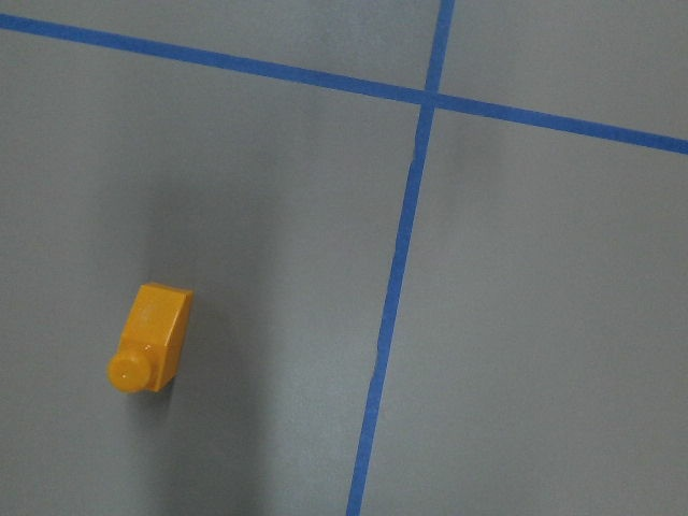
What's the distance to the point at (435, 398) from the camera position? 36.4 centimeters, roughly.
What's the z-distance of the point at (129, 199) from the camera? Its depth is about 34.8 centimeters.
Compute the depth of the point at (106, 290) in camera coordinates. It's about 35.2 centimeters away.
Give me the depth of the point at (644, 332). Looks like 36.6 centimeters.
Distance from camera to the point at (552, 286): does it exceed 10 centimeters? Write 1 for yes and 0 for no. 1
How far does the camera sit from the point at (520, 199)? It's 35.7 centimeters away.
